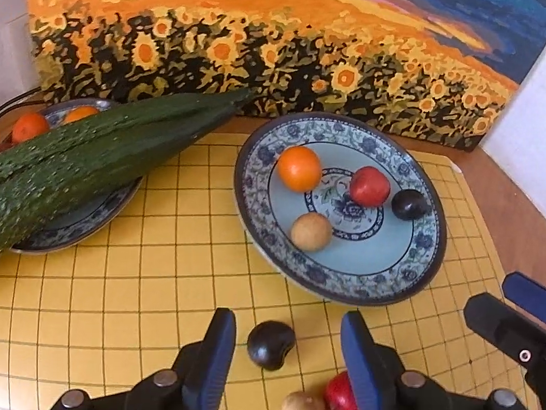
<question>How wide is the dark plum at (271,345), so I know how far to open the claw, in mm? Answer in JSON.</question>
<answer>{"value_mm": 24}</answer>
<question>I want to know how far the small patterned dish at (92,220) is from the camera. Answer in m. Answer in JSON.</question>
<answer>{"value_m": 0.183}</answer>
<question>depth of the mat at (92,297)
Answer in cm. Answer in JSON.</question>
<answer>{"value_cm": 16.8}</answer>
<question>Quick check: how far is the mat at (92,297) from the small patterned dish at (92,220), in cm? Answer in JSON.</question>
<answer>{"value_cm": 5.2}</answer>
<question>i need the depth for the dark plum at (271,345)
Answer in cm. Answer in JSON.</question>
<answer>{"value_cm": 16.3}</answer>
